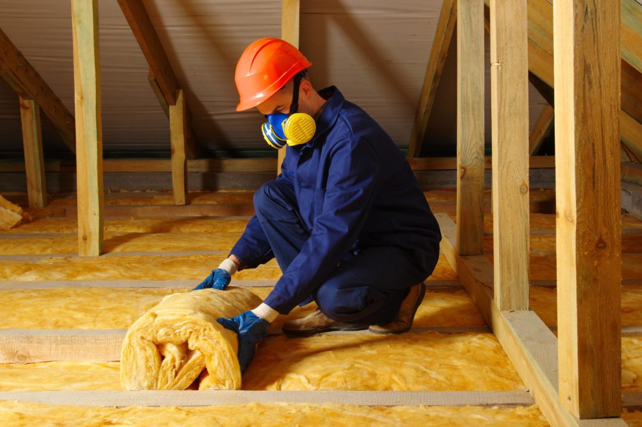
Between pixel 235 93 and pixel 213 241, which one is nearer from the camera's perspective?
pixel 213 241

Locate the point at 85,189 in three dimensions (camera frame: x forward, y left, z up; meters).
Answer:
(3.50, 1.32, 0.13)

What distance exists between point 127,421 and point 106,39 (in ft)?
11.5

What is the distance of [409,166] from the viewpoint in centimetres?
231

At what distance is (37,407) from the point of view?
173cm

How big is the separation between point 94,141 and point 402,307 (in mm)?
2062

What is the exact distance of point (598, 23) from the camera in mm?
1253

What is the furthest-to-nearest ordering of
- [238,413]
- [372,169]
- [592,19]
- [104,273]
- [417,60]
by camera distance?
[417,60], [104,273], [372,169], [238,413], [592,19]

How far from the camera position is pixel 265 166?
5.86m

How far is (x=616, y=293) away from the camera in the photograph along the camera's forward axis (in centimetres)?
134

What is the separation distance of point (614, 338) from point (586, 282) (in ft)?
0.50

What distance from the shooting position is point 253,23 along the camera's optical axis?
14.2ft

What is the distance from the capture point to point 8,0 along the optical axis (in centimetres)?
413

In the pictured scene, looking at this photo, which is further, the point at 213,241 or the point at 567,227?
the point at 213,241

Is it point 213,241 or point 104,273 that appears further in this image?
point 213,241

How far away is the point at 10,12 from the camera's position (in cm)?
423

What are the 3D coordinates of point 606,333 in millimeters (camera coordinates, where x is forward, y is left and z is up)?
(1363, -621, -261)

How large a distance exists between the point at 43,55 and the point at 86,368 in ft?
10.7

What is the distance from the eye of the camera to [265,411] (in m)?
1.70

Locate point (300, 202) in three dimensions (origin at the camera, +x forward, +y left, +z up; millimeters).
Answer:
(2322, 77, 42)

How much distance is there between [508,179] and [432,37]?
2585mm

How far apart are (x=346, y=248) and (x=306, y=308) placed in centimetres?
65

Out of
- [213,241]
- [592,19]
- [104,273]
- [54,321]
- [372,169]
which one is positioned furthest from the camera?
[213,241]
